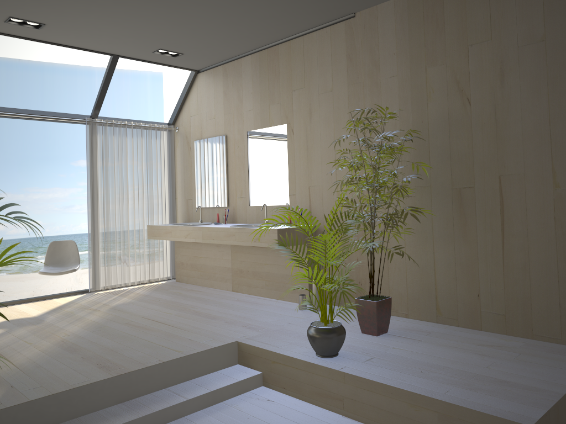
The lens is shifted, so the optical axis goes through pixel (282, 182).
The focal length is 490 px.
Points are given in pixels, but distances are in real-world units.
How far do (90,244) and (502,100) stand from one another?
4.68 metres

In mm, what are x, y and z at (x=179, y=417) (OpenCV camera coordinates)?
(-629, 1427, 2967)

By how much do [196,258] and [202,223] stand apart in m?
0.49

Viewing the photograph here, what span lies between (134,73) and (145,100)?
957 mm

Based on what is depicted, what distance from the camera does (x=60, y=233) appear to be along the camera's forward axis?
1507cm

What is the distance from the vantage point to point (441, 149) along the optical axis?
3930mm

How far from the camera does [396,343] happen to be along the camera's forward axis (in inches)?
136

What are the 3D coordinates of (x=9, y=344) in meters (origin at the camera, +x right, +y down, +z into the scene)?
(-2.10, 1.25, 3.75)

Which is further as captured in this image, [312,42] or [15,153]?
[15,153]

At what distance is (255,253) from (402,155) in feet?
7.26

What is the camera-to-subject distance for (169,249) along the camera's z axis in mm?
6548

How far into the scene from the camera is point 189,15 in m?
4.46

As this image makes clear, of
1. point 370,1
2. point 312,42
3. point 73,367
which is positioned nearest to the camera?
point 73,367

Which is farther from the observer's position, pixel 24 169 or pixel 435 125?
pixel 24 169

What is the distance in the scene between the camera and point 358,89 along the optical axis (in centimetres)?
452

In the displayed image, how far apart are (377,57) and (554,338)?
2.62 m

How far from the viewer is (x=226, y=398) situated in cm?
322

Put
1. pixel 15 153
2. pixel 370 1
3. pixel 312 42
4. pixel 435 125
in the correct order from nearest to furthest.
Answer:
1. pixel 435 125
2. pixel 370 1
3. pixel 312 42
4. pixel 15 153

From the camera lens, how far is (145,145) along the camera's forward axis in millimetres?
6367

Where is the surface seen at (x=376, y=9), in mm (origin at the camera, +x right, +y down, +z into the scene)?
(835, -1557, 4384)

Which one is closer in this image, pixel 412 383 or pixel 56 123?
pixel 412 383

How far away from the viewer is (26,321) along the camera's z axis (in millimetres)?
4505

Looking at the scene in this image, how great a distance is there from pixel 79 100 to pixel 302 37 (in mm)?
12453
